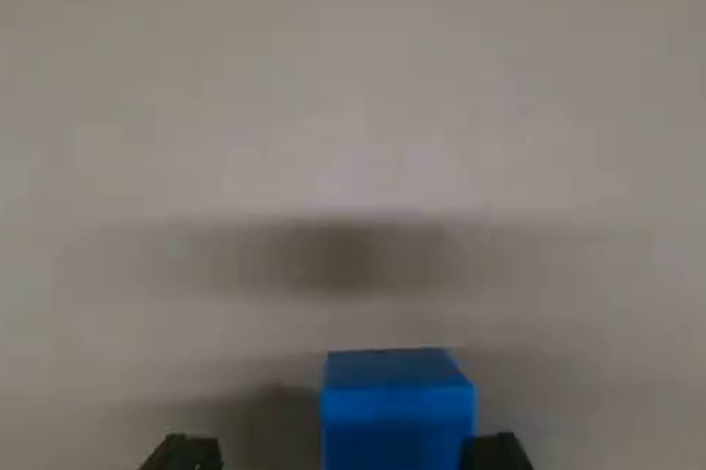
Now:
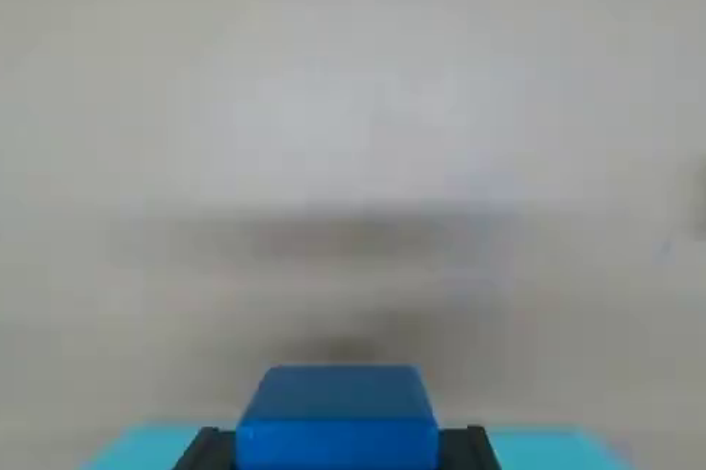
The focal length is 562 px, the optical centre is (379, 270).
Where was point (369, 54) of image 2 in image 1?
[348, 274]
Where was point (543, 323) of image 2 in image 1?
out of view
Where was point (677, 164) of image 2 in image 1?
out of view
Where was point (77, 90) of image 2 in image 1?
out of view
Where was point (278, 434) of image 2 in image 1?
moved
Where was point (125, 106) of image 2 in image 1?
out of view
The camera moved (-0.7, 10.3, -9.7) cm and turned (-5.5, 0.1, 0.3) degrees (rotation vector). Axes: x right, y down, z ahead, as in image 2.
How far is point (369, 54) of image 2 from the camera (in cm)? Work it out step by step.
In image 1: (348, 274)
Lens distortion: small
Without the rotation = (348, 274) rotated by (5.5, -0.1, -0.3) degrees = (347, 220)
Disparity in y = 220 - 54 = 166 px
Pixels from centre = 220 - 270 = -50 px
Depth = (focal length * move down - pixels from centre * move ahead) / disparity = (562 * 10.3 - (-50) * (-9.7)) / 166 = (5788.6 - 485) / 166 = 5303.6 / 166 = 31.9 cm
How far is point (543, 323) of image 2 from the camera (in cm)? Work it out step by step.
In image 1: out of view, so can't triangulate
Depth ~ 34.9 cm
